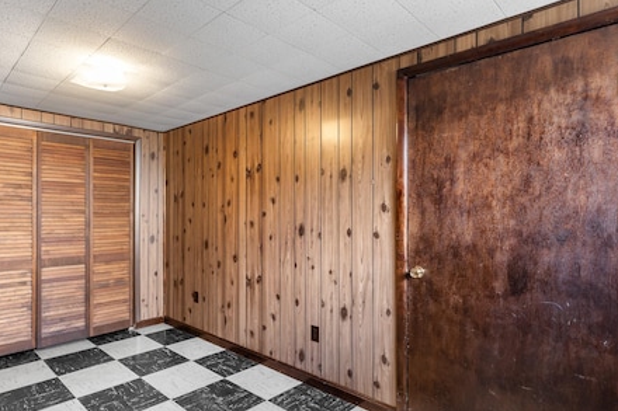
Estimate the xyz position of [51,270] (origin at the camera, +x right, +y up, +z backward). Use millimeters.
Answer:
(-2489, -621, -3207)

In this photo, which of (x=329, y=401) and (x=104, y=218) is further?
(x=104, y=218)

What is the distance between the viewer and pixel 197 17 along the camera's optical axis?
184 cm

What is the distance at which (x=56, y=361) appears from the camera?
2.85 m

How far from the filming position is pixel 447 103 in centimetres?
225

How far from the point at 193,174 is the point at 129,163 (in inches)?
29.9

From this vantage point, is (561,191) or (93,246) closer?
(561,191)

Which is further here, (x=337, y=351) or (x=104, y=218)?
(x=104, y=218)

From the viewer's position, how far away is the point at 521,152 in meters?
2.01

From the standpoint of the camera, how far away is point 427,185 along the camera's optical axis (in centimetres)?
229

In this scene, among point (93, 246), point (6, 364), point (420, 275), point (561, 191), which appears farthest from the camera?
point (93, 246)

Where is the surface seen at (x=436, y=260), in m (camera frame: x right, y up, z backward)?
(0.71, -0.32, -2.23)

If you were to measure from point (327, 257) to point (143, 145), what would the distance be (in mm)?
2650

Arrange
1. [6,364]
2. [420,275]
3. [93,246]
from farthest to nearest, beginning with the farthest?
[93,246]
[6,364]
[420,275]

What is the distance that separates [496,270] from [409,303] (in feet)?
1.69

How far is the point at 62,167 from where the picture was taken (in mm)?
3342

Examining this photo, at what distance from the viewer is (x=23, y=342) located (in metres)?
2.98

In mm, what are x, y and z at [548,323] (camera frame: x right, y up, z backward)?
(1118, -571, -1901)

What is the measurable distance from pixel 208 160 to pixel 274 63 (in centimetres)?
152

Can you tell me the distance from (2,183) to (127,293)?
1618mm

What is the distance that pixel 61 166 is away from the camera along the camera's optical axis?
3333 mm

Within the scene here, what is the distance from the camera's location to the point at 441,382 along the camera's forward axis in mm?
2165

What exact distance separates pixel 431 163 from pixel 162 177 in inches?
123
